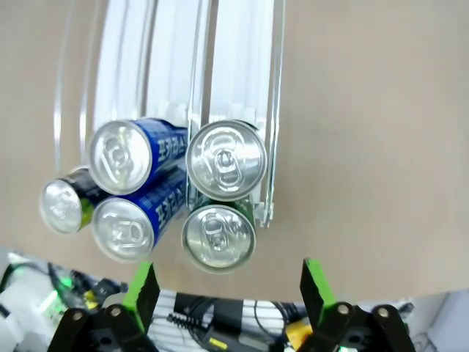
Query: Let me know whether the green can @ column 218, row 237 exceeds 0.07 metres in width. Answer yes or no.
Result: no
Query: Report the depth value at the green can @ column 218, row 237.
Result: 18 centimetres
